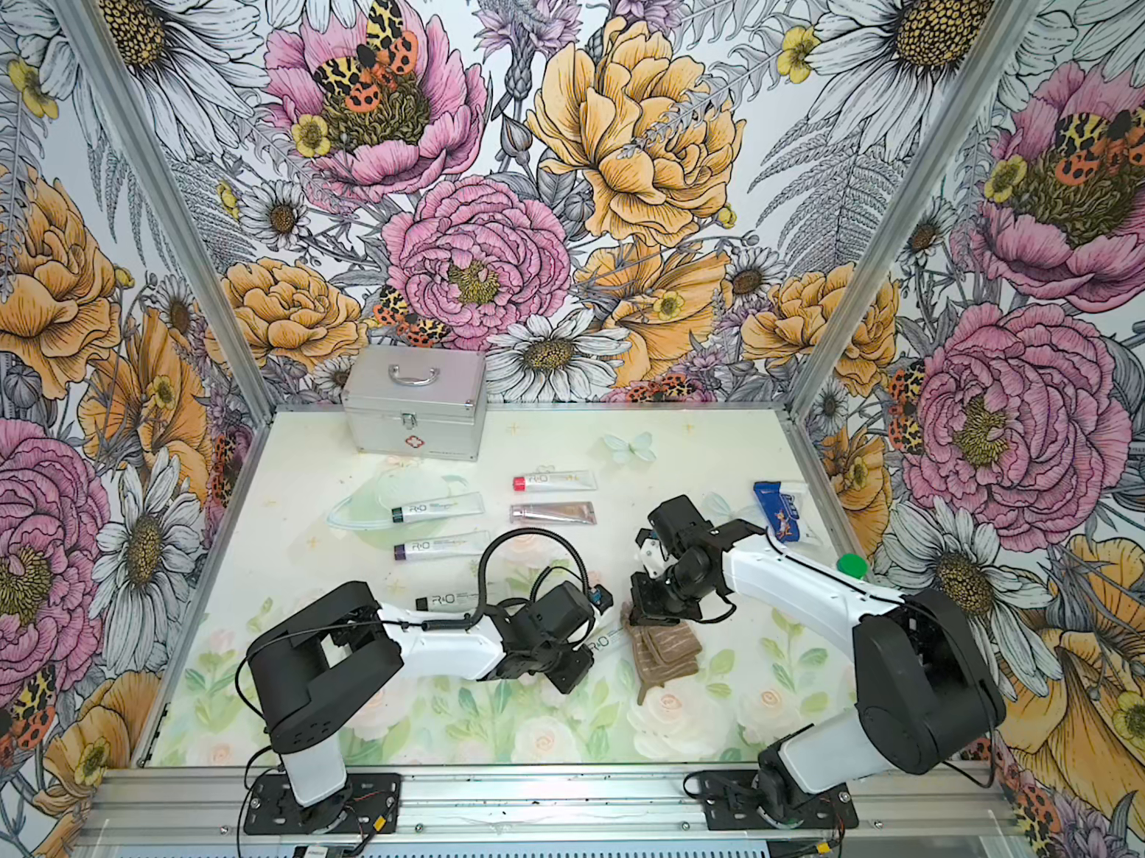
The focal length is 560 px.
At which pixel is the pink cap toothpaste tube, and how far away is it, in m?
(564, 481), 1.092 m
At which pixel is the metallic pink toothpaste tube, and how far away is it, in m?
(576, 512), 1.056 m
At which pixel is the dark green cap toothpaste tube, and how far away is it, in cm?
(453, 505), 105.7 cm
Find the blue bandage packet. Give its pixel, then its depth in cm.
(781, 509), 102.7 cm
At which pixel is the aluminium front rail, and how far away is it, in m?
(460, 824), 0.744 m
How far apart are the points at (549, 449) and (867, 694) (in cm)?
75.3
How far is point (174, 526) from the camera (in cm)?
94.6
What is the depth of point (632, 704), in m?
0.838
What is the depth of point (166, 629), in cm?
92.2
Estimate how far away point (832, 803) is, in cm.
75.0
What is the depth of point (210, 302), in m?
1.033
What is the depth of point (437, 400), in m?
1.033
